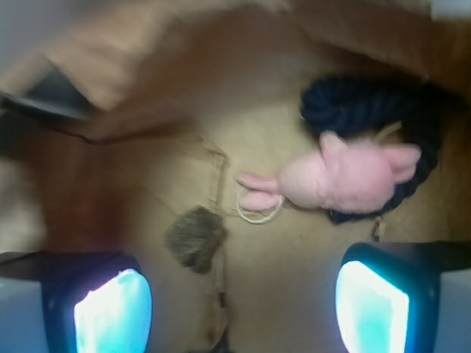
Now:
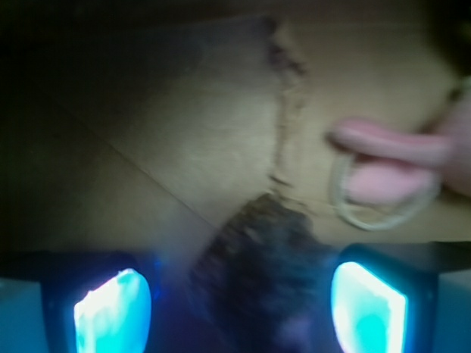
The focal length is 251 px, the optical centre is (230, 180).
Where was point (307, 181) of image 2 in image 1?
[226, 199]
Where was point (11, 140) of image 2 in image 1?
[97, 180]
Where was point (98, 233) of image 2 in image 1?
[135, 221]
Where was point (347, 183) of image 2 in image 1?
[242, 201]
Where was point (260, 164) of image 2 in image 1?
[204, 192]
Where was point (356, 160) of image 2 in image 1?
[248, 190]
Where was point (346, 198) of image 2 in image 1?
[242, 208]
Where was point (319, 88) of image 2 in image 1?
[233, 156]
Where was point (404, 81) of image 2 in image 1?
[278, 150]
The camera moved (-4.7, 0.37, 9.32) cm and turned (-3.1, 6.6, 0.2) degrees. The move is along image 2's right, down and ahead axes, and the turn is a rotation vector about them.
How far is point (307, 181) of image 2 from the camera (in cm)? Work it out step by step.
Match in image 1: (226, 199)
Lens distortion: small
With the camera's turn undone = (226, 199) rotated by (3.1, -6.6, -0.2) degrees = (197, 186)
Parallax in x = 197 - 307 = -110 px
Pixels from centre = 197 - 230 = -33 px
Depth = (focal length * move right - pixels from centre * move ahead) / parallax = (251 * (-4.7) - (-33) * 9.32) / (-110) = (-1179.7 - (-307.56)) / (-110) = -872.14 / (-110) = 7.9 cm
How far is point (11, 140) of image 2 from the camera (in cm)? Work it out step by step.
Match in image 1: (97, 180)
Lens distortion: too large to triangulate
Depth ≈ 7.5 cm
